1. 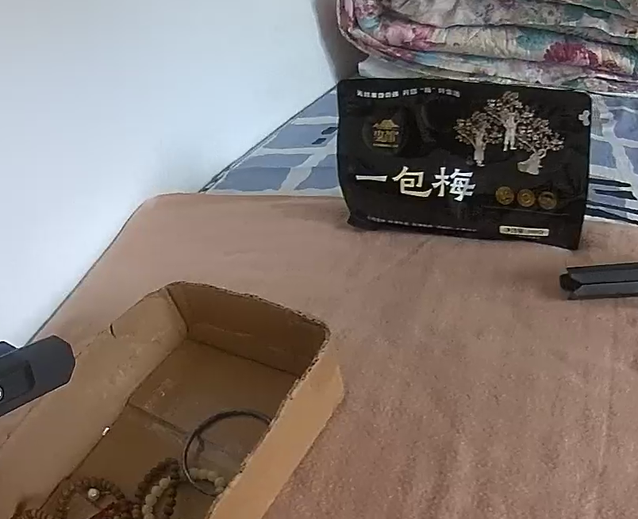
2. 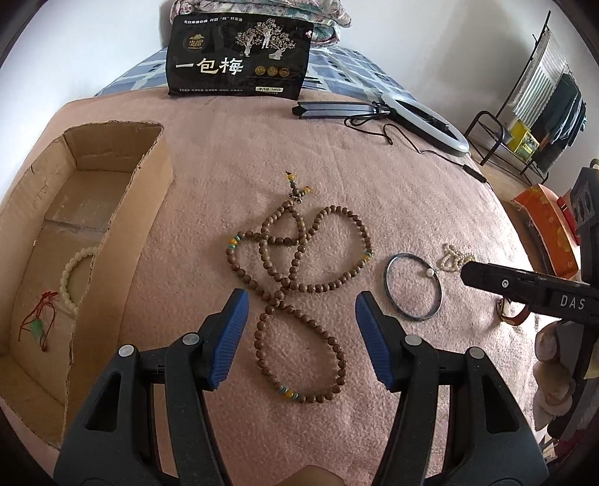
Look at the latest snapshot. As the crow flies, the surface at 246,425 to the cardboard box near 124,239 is 14.6 centimetres.
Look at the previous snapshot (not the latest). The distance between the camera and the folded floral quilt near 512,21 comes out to 88.8 centimetres.
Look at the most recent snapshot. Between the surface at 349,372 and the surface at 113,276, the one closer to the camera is the surface at 113,276.
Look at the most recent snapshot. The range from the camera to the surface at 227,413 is 11.1 centimetres.
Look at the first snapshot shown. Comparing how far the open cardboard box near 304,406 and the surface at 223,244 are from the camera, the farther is the surface at 223,244.
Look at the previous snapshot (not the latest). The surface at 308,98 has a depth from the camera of 102.2 centimetres.
